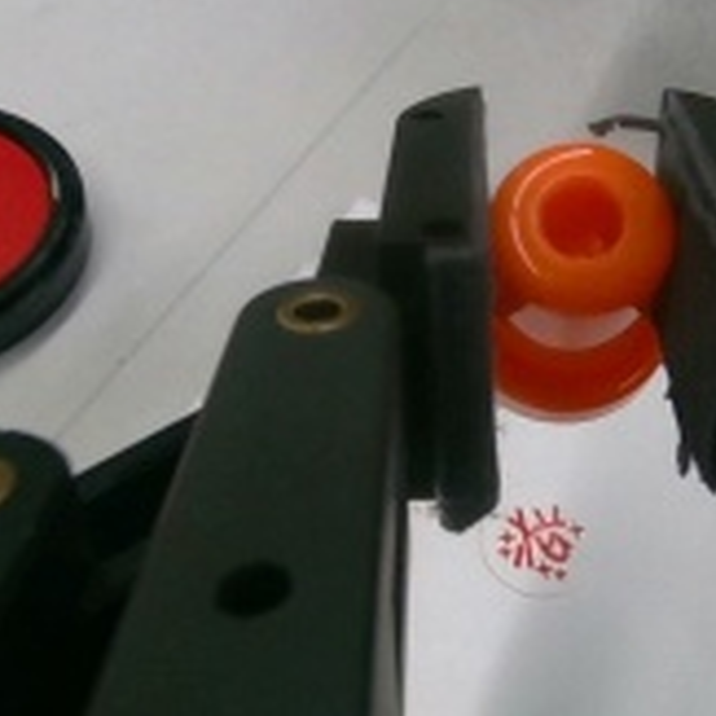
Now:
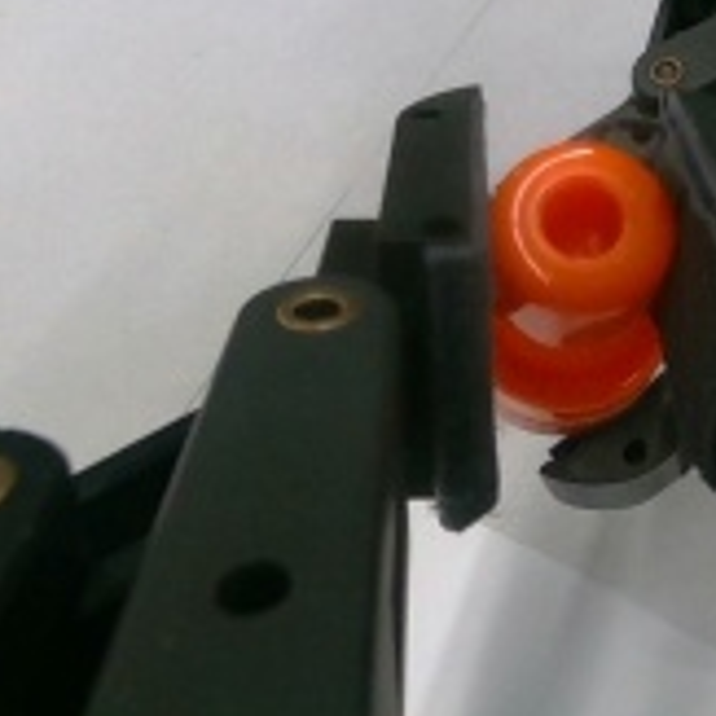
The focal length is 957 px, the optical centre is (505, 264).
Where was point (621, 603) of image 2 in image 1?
hidden
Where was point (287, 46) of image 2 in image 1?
out of view
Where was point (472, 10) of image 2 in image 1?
out of view
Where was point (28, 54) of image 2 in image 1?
out of view
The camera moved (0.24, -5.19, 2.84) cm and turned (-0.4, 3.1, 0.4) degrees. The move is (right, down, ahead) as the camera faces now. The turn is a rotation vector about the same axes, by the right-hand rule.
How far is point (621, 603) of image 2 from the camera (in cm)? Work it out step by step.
Same point in image 1: hidden, so can't triangulate
Depth by eye ~ 19.7 cm
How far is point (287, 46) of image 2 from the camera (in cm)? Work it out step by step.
Same point in image 1: out of view, so can't triangulate
Depth by eye ~ 27.9 cm
